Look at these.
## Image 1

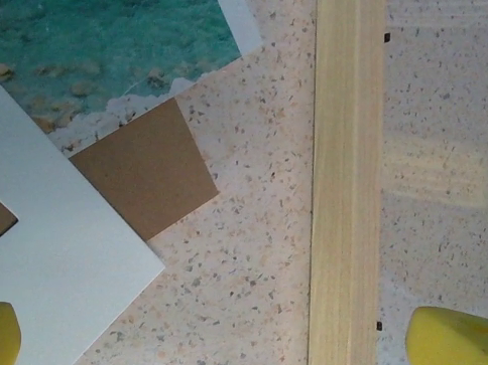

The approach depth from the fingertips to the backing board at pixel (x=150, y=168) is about 70 millimetres.
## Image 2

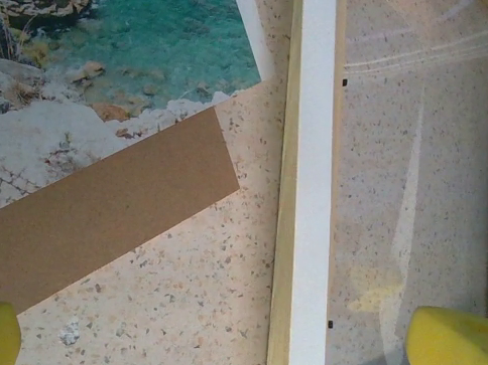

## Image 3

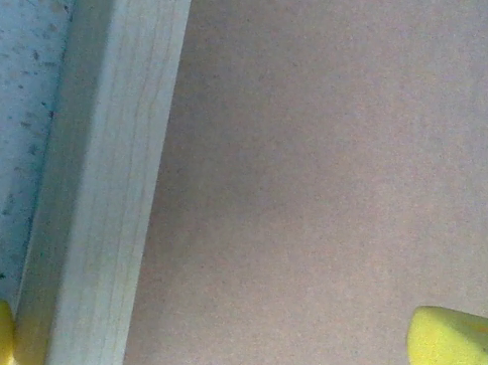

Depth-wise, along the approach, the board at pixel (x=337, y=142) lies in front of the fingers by 97 millimetres.
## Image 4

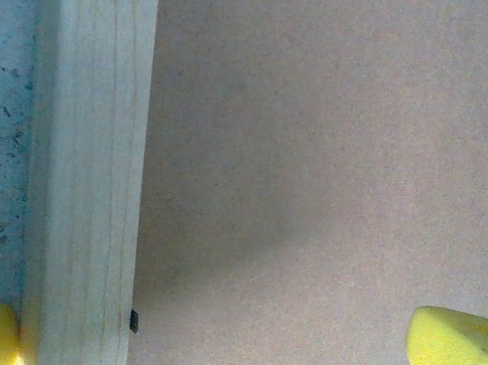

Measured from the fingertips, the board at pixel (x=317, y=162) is 70 millimetres away.
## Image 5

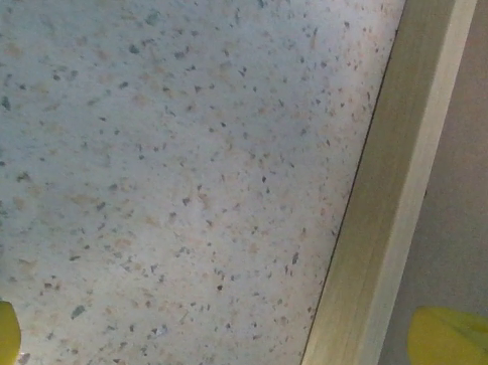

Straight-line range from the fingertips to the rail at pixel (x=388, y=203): 117 millimetres.
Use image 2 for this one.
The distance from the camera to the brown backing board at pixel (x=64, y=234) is 149 millimetres.
